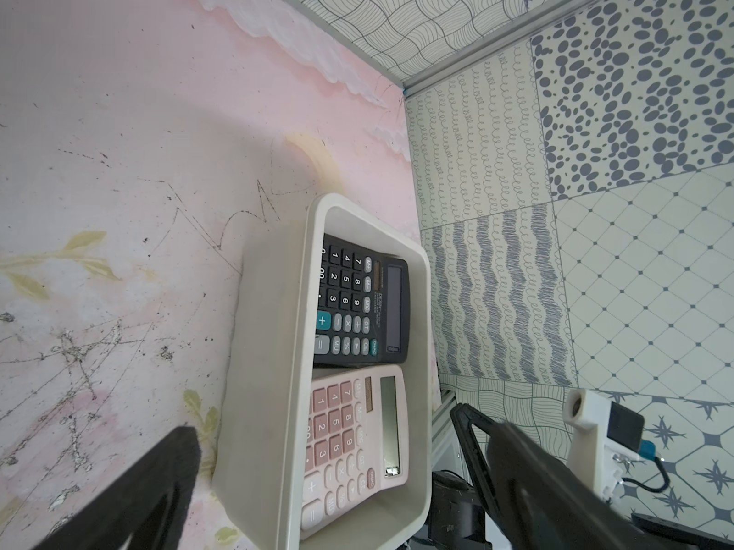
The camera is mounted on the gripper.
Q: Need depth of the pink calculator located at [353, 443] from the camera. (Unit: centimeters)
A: Around 31.8 cm
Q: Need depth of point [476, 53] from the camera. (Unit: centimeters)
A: Around 69.8 cm
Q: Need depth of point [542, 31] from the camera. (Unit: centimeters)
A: Around 64.0 cm
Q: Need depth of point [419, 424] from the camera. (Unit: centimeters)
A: Around 37.5 cm
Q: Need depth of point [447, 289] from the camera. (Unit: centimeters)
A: Around 79.9 cm
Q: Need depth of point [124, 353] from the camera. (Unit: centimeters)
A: Around 25.0 cm
